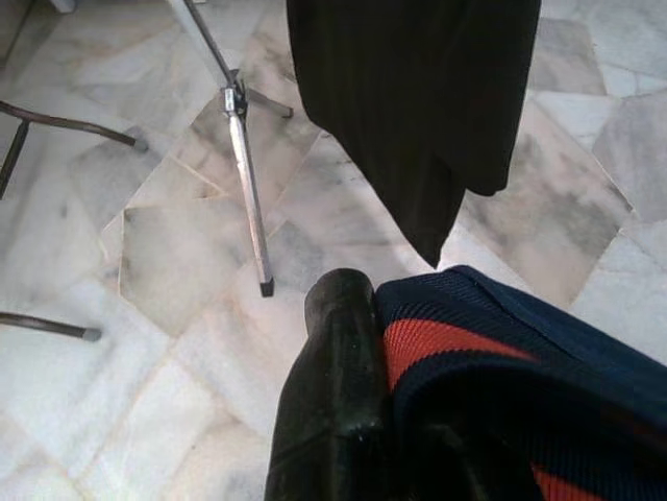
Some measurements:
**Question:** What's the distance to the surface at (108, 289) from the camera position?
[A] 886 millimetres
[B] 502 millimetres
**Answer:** [A] 886 millimetres

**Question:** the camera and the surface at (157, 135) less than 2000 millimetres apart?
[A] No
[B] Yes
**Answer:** [B] Yes

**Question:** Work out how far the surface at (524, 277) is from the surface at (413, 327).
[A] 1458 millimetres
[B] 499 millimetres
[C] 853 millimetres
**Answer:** [C] 853 millimetres

